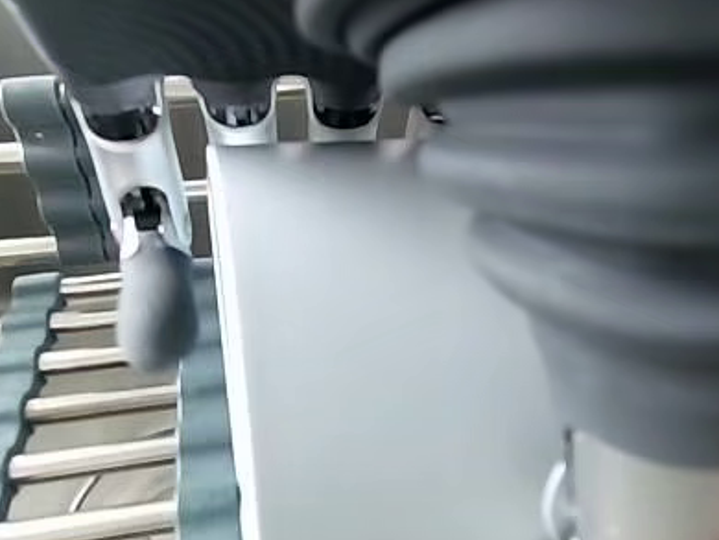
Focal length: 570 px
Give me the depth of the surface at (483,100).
6.1 centimetres
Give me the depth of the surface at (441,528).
8.1 centimetres
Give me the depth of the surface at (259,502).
7.8 centimetres
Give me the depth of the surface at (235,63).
8.7 centimetres
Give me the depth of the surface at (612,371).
6.4 centimetres
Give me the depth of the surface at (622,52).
5.0 centimetres
